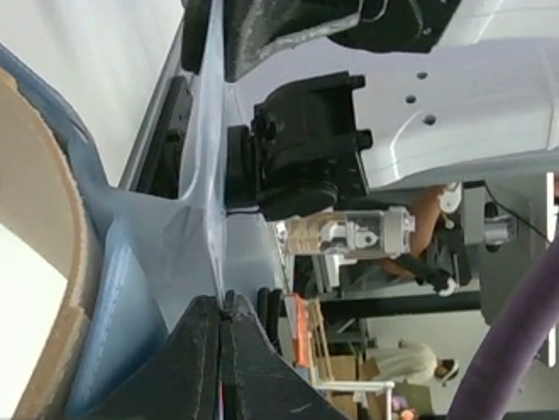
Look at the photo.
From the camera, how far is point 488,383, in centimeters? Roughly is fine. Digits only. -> 10
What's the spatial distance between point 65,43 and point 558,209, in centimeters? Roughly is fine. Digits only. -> 82
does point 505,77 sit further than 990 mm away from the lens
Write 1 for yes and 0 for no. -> 0
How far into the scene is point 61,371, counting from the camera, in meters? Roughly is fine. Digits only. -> 0.09
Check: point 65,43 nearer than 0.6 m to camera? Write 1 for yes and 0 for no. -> 1
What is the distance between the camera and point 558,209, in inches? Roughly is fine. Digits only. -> 39
